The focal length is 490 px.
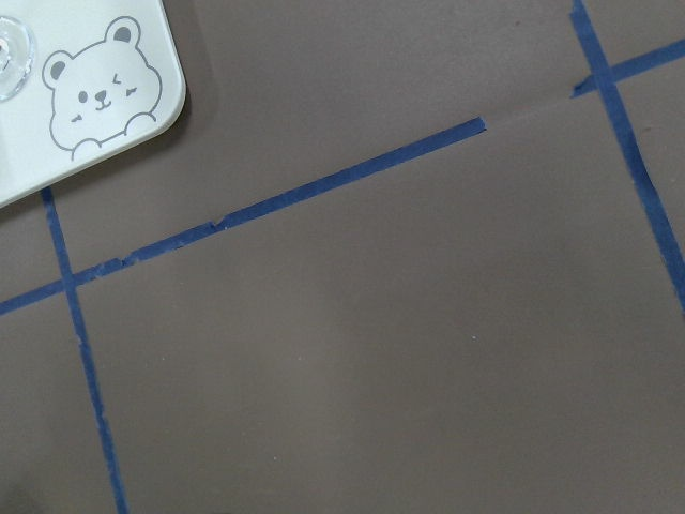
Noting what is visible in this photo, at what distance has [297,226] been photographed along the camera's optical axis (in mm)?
339

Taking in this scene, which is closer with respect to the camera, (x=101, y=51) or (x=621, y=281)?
(x=621, y=281)

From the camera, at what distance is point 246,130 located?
13.80 inches

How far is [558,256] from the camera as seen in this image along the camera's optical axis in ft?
0.97

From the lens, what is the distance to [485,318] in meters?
0.31

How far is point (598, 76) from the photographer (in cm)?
29.5

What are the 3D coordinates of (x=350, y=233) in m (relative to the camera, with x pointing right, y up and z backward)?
(0.004, 0.014, -0.329)

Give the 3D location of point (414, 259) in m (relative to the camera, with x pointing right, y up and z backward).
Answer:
(0.046, -0.003, -0.318)

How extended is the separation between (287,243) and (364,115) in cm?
10.1

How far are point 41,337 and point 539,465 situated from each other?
37.0 centimetres

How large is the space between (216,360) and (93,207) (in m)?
0.15

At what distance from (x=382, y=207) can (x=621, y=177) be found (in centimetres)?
14.2

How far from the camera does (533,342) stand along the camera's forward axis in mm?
298

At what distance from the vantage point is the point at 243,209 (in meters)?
0.35

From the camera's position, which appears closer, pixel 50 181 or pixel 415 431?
pixel 415 431

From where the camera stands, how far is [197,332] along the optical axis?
354 millimetres

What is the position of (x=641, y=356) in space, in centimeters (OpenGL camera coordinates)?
(17.1, -5.8, -28.3)

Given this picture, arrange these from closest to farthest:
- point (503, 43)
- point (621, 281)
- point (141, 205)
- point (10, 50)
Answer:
1. point (621, 281)
2. point (503, 43)
3. point (141, 205)
4. point (10, 50)

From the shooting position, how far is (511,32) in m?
0.31

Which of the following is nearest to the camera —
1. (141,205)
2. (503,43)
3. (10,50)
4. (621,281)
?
(621,281)

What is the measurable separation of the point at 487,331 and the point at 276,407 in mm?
149

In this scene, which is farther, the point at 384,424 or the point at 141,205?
the point at 141,205

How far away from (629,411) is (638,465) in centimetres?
3.0
